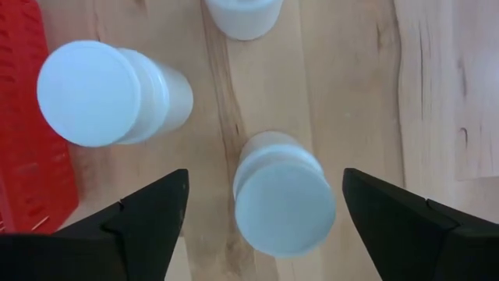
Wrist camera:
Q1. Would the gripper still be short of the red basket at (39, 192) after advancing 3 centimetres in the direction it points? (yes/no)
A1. No

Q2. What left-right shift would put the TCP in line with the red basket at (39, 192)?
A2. Left by 11.6 centimetres

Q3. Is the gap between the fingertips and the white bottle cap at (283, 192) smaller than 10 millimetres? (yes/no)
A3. No

